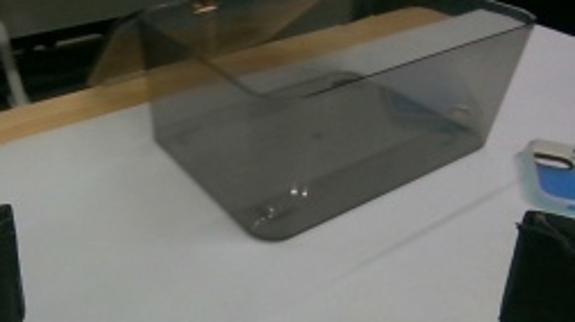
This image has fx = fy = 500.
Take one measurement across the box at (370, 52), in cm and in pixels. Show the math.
Real size ≈ 25.8 cm
Edge pixels: (165, 148), (484, 0)
Size in the image = √((484 − 165)² + (148 − 0)²) = 352 px
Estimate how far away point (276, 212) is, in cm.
29.1
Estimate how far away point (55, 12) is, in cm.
162.8
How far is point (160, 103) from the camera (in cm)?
35.8
